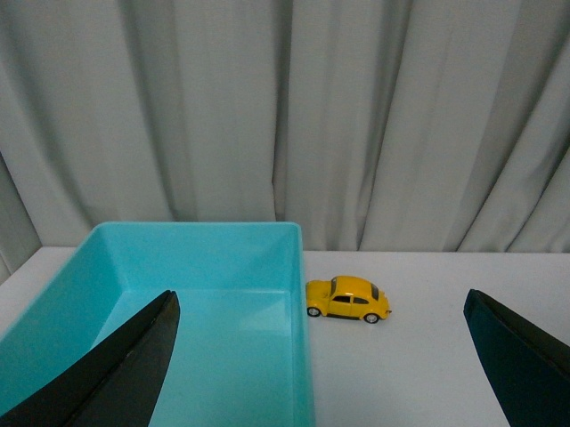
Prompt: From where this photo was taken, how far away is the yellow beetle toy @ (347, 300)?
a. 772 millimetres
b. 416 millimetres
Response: b.

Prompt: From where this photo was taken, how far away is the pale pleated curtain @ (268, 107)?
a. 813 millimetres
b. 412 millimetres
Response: b.

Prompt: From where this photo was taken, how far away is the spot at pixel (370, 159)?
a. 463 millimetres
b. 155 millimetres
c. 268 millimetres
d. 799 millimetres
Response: a.

